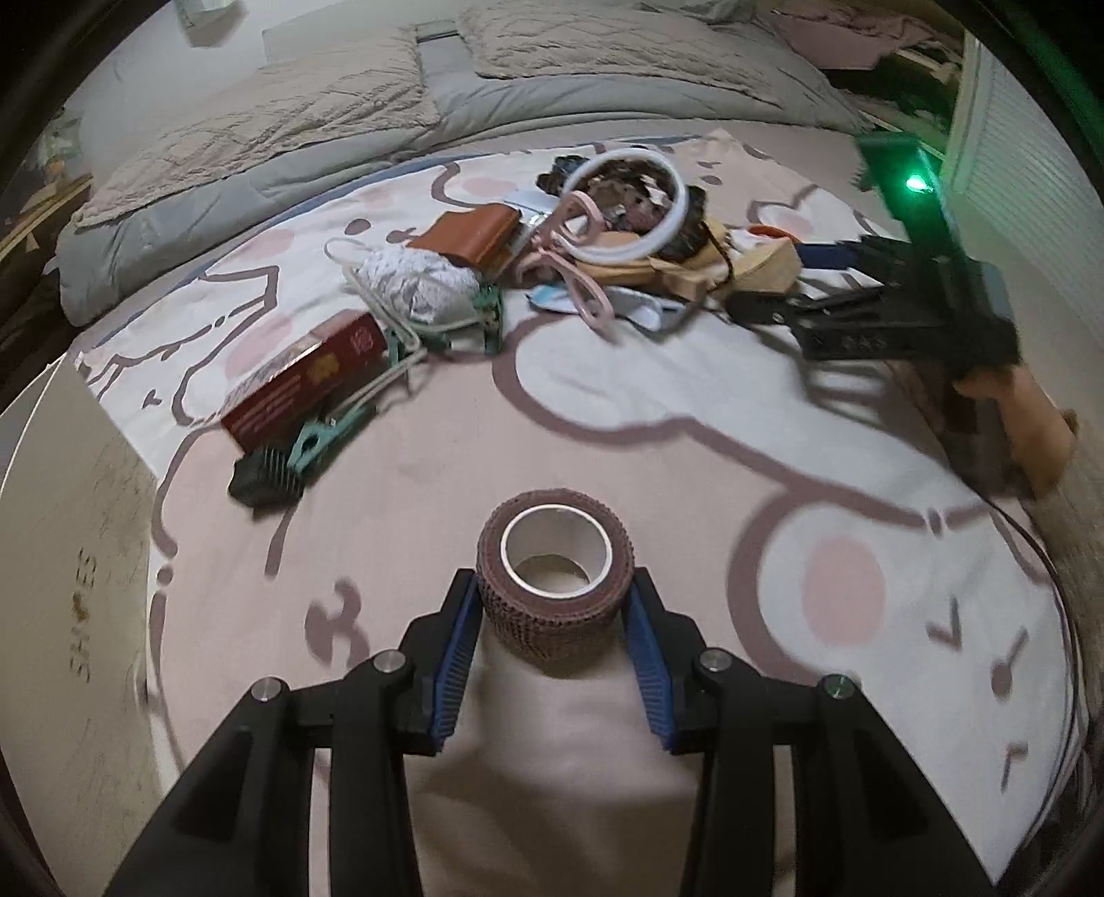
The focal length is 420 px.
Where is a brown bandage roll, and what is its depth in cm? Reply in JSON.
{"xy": [553, 562], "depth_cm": 12.2}
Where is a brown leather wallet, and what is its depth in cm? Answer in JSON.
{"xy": [473, 238], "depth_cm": 21.1}
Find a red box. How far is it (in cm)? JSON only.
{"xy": [346, 347], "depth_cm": 17.3}
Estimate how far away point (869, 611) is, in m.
0.121
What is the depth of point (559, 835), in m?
0.093
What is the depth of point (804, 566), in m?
0.134
